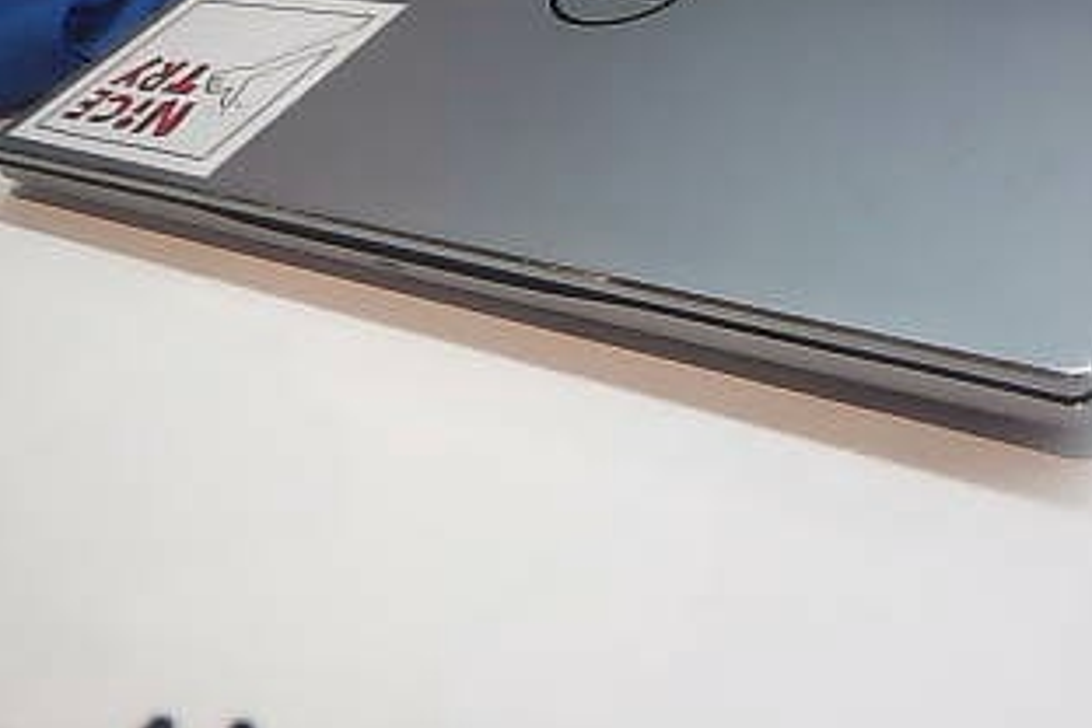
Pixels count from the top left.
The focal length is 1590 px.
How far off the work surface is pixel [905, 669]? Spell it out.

Zero centimetres

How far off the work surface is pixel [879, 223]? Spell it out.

Two centimetres

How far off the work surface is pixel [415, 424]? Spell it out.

Zero centimetres

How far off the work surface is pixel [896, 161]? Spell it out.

Two centimetres

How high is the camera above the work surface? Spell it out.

Twenty-two centimetres

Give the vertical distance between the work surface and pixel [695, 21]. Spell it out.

Two centimetres

